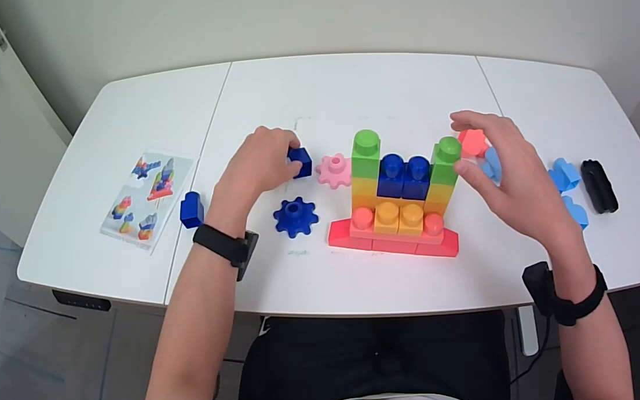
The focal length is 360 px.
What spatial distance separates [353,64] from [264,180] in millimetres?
460

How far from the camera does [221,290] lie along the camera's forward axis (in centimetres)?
39.6

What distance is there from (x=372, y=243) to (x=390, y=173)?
0.401ft

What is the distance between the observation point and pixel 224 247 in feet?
1.325

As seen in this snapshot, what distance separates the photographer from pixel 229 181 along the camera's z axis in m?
0.432

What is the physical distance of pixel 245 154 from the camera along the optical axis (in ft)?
1.490

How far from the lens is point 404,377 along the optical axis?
472 mm

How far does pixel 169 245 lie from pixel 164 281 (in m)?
0.063

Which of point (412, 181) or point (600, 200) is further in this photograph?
point (600, 200)

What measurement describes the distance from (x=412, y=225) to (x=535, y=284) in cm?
17.8

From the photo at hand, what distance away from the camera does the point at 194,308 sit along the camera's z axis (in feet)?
1.221

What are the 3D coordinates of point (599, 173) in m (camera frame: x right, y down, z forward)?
(0.547, -0.051, 0.537)

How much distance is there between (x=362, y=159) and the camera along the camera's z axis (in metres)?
0.405

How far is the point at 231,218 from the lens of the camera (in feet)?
1.359

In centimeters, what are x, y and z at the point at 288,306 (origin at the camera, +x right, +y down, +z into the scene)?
(-4.5, 15.6, 50.4)

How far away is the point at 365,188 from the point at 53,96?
1.096 metres

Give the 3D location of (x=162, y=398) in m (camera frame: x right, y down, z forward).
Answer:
(-0.160, 0.204, 0.298)

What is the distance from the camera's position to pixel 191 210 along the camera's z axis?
1.822 ft

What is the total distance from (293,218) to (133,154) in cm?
40.0
